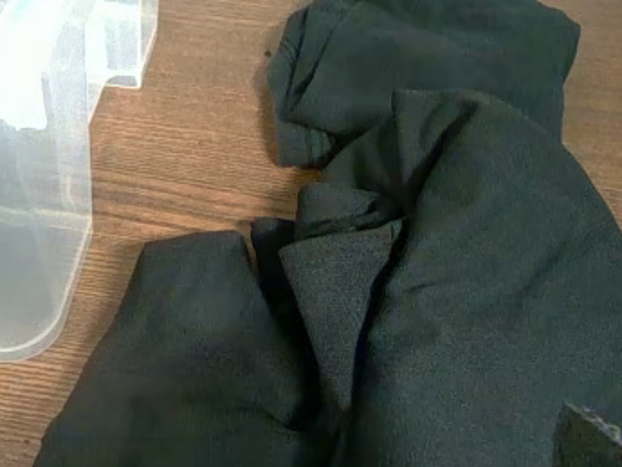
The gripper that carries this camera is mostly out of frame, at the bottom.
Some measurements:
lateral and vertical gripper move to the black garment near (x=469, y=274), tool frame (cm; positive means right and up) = (8.1, -2.3)
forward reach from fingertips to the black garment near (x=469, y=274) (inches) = 4.1
